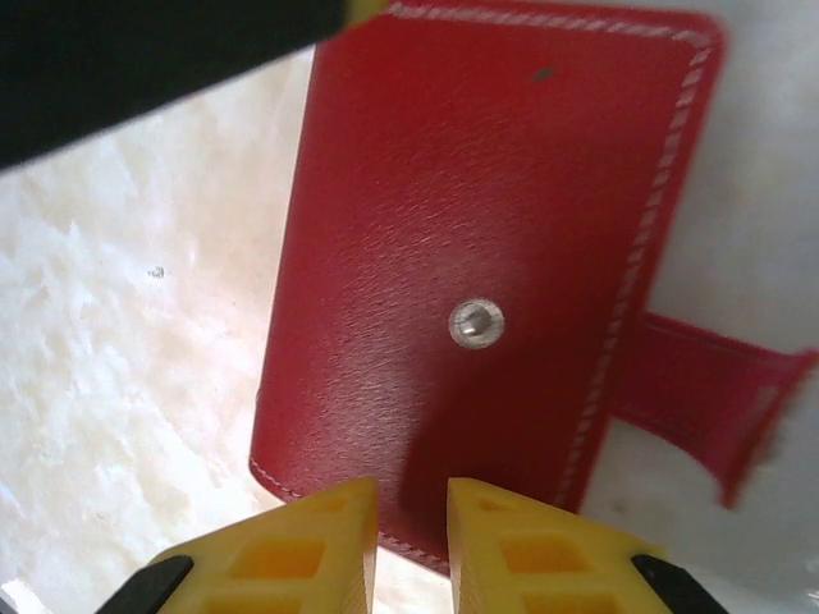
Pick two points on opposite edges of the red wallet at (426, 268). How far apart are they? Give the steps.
Actual size ≈ 6.5 cm
Opposite edges: (285, 244), (644, 305)
Size in pixels = √((644 − 285)² + (305 − 244)²) = 364 px
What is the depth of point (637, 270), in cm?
7.1
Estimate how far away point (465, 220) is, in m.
0.08
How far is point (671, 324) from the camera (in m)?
0.09
